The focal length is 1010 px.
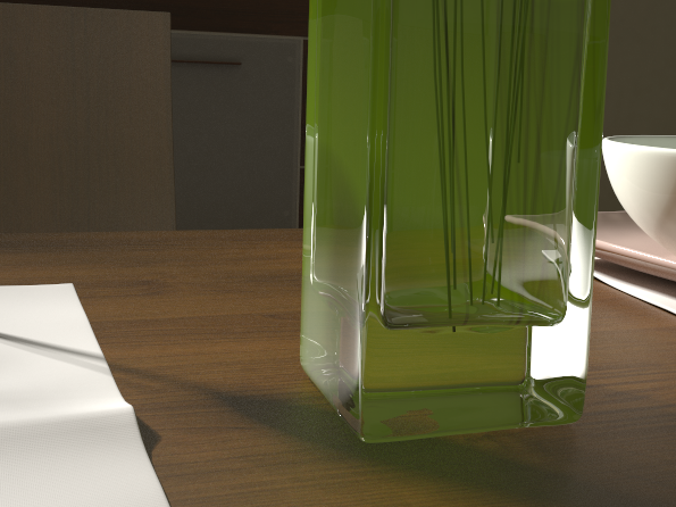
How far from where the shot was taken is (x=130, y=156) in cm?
133

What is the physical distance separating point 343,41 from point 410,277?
0.36 ft

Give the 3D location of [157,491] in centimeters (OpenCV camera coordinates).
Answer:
(-7, 9, 38)

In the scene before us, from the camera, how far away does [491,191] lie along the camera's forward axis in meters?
0.43

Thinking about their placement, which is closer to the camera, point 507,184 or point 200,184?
point 507,184

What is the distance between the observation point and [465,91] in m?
0.42

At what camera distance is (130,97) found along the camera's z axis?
1.34 m

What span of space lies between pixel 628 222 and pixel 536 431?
51cm

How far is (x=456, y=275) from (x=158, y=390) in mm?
169

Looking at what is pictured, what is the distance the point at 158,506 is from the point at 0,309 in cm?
32

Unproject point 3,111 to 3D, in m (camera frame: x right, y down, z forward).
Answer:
(-0.42, -0.18, 1.30)

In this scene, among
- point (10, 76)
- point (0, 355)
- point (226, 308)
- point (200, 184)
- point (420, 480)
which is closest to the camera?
point (420, 480)

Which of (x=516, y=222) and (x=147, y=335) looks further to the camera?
(x=147, y=335)

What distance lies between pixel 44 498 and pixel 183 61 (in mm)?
2405

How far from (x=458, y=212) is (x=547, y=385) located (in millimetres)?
94

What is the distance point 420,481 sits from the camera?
15.9 inches

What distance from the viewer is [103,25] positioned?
4.38 ft

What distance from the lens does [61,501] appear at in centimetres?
38

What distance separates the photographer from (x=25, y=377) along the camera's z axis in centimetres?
52

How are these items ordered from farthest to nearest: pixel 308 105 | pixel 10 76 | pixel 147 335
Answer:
1. pixel 10 76
2. pixel 147 335
3. pixel 308 105

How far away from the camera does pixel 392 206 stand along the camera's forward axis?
421 mm

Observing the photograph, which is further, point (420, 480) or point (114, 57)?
point (114, 57)

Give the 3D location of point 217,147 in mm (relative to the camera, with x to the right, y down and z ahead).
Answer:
(-328, -292, 2786)
